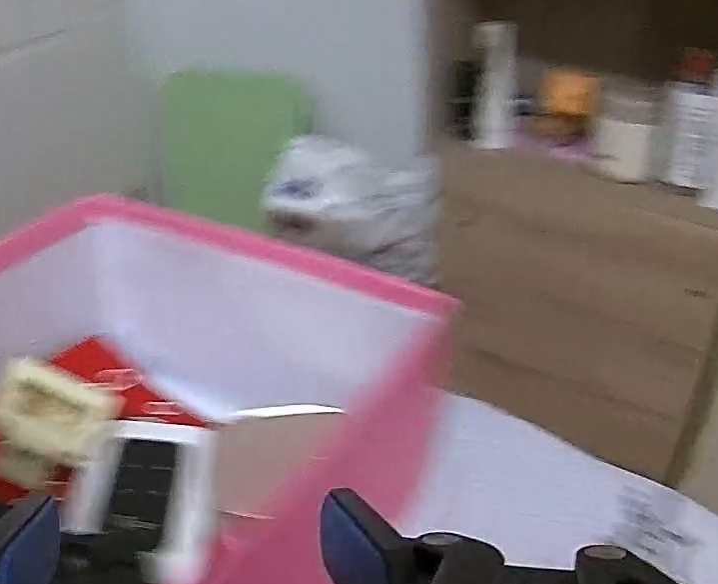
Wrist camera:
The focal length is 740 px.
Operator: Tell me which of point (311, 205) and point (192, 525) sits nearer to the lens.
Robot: point (192, 525)
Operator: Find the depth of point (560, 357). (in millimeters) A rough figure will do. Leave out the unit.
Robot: 1104
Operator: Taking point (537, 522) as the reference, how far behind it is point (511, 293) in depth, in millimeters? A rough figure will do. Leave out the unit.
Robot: 762
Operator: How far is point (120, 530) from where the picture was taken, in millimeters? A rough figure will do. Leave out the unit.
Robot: 280
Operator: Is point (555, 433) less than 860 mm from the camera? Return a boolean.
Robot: False
